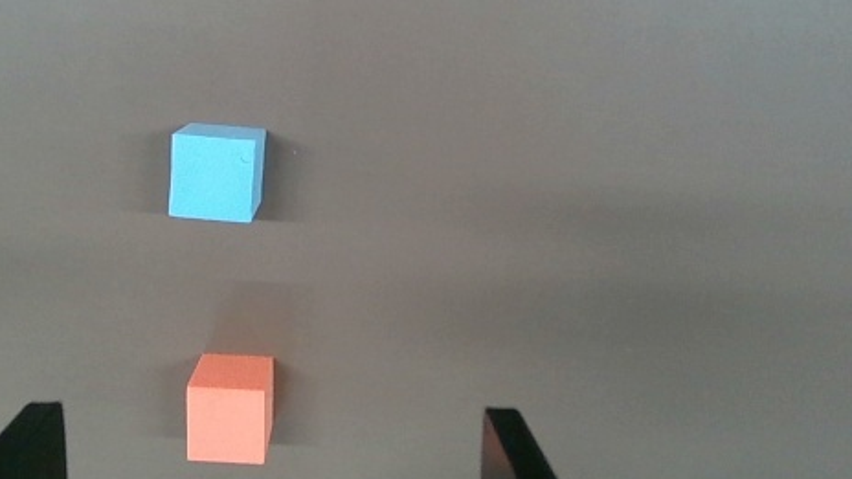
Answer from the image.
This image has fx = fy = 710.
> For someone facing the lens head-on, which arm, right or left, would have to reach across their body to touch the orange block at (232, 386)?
Left
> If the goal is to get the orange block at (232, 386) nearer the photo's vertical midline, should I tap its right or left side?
Left
